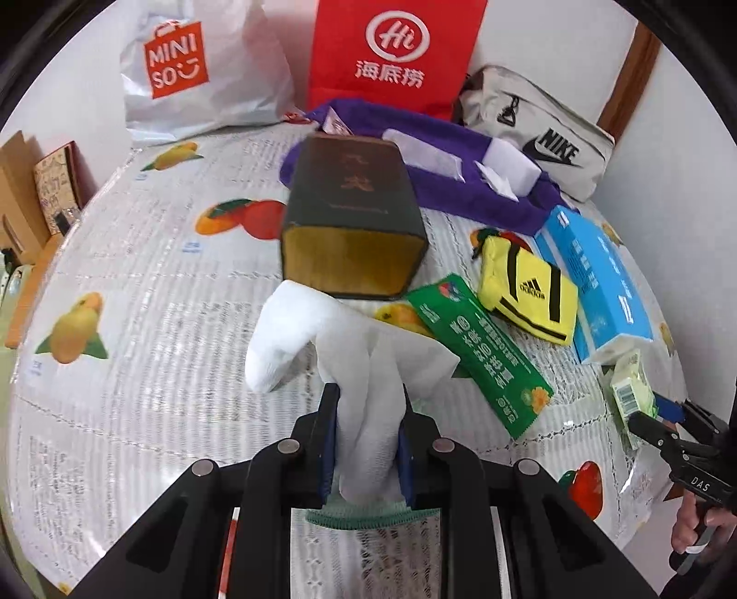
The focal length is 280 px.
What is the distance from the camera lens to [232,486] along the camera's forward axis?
0.205 ft

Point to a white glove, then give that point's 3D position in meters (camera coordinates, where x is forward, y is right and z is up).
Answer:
[343, 364], at (0.117, -0.008, -0.018)

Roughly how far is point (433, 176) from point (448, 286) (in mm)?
107

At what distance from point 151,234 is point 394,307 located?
21.5cm

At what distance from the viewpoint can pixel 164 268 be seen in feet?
0.57

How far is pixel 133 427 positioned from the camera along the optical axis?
0.11 metres

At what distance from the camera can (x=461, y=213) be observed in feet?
0.85

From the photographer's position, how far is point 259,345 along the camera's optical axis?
13.2cm

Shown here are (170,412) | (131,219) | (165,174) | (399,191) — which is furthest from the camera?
(165,174)

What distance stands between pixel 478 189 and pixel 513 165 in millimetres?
138

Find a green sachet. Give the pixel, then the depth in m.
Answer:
(484, 355), 0.179 m

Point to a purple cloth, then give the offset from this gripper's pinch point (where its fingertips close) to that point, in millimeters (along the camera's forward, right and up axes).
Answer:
(461, 184), offset (102, 92, 162)

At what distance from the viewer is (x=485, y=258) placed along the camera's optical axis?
19.5 cm

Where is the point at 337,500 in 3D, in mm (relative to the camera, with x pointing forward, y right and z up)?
(101, -11, -76)

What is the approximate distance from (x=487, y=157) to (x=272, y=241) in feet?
1.09

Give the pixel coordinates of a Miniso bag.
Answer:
[194,69]

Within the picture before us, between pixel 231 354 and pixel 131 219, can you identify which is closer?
pixel 231 354

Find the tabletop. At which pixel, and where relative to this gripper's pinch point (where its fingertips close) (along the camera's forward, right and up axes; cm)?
(138, 332), offset (1.4, -14.9, 2.7)

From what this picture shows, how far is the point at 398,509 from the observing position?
0.329ft

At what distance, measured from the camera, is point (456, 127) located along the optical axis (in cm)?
34.4

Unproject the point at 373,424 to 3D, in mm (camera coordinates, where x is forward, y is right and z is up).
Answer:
(97, 4, -37)

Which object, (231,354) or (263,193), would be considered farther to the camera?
(263,193)

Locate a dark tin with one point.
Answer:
[353, 217]
